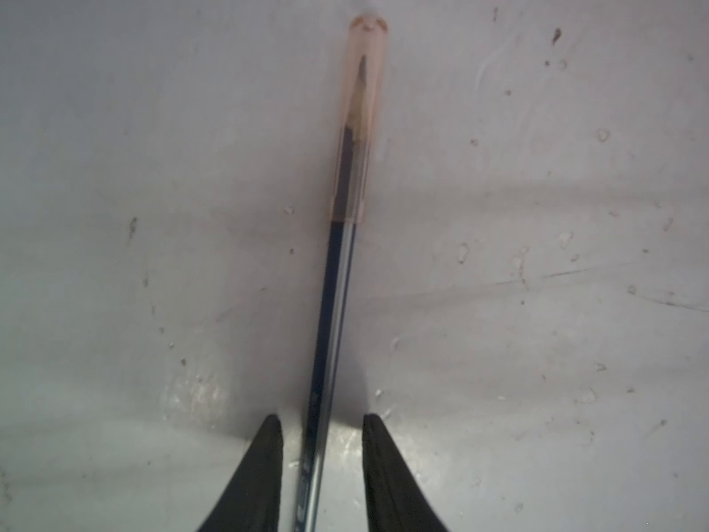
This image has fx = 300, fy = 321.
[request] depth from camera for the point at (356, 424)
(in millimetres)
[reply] 100
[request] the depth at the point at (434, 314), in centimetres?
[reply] 9.7
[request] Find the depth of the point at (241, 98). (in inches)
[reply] 3.0
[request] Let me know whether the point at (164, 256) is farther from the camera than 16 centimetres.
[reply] no
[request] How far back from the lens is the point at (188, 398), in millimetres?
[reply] 89
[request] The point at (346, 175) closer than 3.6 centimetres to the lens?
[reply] no
